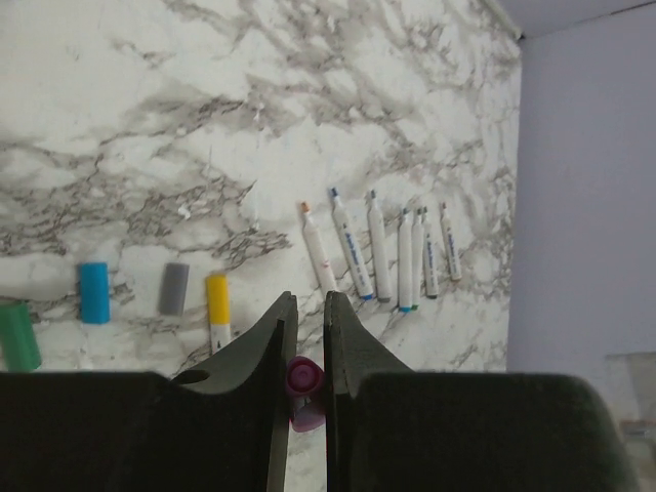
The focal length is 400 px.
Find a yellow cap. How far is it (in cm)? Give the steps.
Pixel: (217, 282)
Endpoints: (216, 274), (220, 324)
Size in pixels = sqrt((220 - 216)**2 + (324 - 274)**2) = 50 px
True size ~ 3.1 cm
Distance = focal length * true size / size in pixels = 400 * 3.1 / 50 = 24.8 cm
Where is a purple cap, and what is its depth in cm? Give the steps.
Pixel: (303, 379)
Endpoints: (304, 357), (304, 395)
Size in pixels = 395 - 357 = 38 px
True size ~ 1.0 cm
Distance = focal length * true size / size in pixels = 400 * 1.0 / 38 = 10.5 cm
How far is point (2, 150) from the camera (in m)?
0.174
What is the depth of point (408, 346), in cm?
45.9
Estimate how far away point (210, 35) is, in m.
0.246
